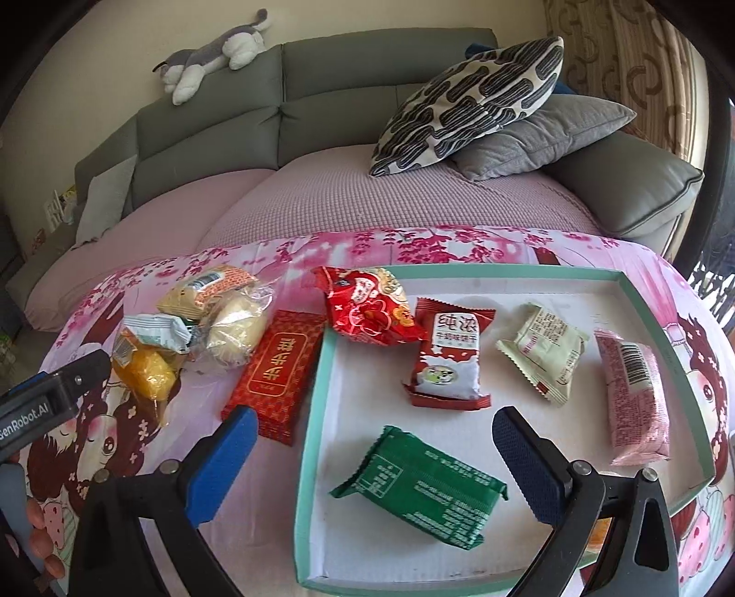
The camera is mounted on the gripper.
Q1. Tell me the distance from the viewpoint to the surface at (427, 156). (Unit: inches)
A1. 16.0 inches

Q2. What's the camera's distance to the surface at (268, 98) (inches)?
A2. 28.0 inches

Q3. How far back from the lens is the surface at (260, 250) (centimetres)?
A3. 33.5 centimetres

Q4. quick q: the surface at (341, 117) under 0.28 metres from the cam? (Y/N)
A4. N

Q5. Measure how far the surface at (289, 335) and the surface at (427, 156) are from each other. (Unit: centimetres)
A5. 37.9 centimetres

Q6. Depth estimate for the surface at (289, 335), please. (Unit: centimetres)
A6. 22.0 centimetres

